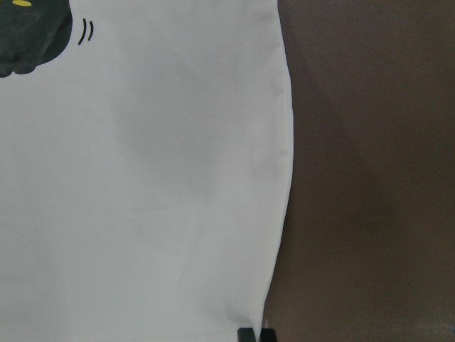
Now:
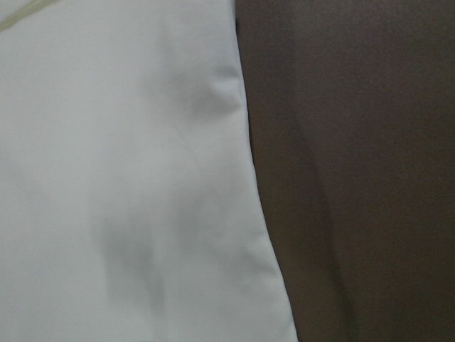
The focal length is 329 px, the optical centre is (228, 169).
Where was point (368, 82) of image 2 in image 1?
out of view
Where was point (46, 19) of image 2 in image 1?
out of view
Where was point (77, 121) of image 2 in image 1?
out of view
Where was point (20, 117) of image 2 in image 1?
out of view
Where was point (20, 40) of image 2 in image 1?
out of view
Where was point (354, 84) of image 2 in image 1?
out of view
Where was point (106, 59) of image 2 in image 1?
out of view
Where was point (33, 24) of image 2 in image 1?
out of view
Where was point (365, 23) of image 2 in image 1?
out of view
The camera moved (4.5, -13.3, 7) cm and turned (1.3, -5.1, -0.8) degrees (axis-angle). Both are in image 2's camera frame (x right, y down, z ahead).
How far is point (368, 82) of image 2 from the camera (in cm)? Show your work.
Same point in image 1: out of view, so can't triangulate
Depth ≈ 15.1 cm
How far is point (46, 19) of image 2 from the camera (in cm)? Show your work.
Same point in image 1: out of view, so can't triangulate
Depth ≈ 21.4 cm
